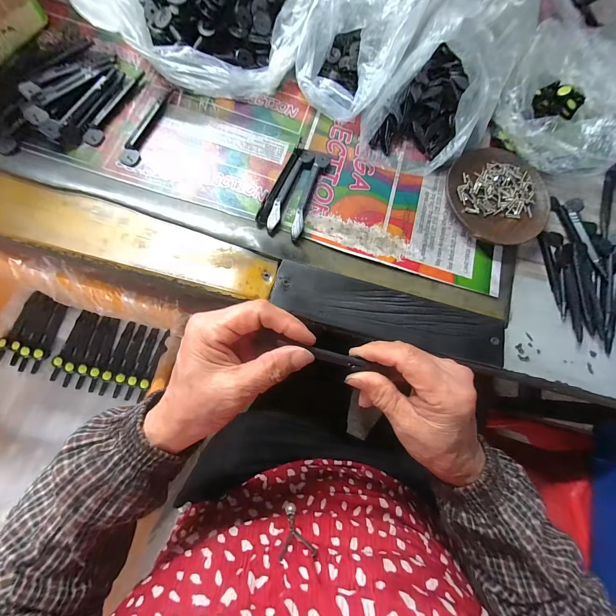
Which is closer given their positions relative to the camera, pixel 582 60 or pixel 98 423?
pixel 98 423

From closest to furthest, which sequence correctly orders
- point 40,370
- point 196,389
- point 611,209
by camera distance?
point 196,389, point 611,209, point 40,370

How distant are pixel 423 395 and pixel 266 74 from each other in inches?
13.90

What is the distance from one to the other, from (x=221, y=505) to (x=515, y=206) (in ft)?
1.51

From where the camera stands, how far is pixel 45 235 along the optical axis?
0.858 feet

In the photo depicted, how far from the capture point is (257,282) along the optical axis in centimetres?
27.5

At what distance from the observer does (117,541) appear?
246 millimetres

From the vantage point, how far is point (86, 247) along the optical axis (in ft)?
0.87

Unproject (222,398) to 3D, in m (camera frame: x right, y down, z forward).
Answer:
(-0.053, 0.057, 0.183)

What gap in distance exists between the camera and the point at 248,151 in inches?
12.20

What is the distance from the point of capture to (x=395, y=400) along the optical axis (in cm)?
20.8

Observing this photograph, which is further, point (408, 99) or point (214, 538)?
point (408, 99)

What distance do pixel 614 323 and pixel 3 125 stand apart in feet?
2.12

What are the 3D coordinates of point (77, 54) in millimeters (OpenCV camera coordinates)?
(-240, -264, 304)

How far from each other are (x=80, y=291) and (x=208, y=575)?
14.47 inches

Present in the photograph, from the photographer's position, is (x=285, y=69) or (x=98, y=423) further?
(x=285, y=69)

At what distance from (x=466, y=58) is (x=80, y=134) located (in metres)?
0.39

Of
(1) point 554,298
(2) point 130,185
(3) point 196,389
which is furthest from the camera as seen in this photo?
(1) point 554,298

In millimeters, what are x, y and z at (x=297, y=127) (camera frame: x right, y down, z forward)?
(-12, -202, 326)

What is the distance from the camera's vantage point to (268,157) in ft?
1.02

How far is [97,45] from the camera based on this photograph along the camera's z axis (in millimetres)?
316

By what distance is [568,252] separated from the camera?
0.32 metres

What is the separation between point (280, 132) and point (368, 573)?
404 mm
